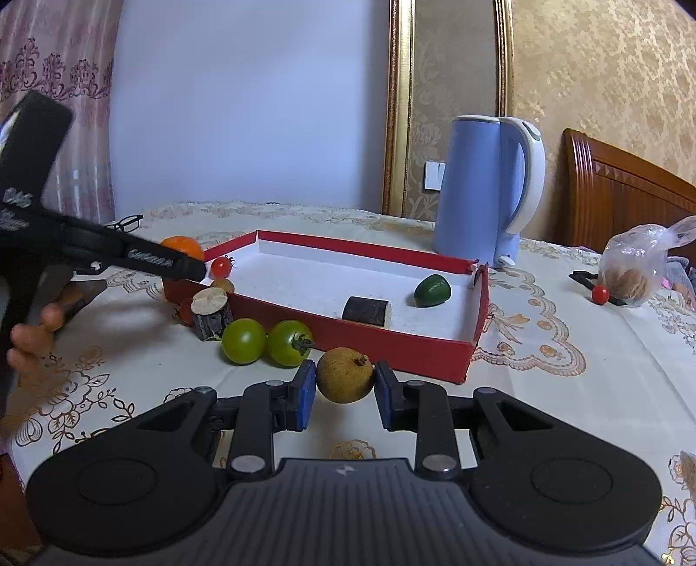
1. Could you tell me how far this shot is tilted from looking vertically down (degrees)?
Approx. 67 deg
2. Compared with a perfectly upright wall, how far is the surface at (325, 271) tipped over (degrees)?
Approx. 88 deg
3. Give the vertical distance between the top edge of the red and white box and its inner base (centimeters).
Approx. 3.2 cm
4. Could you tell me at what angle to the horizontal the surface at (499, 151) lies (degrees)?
Approx. 85 deg
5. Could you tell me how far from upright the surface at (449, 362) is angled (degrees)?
Approx. 1 deg
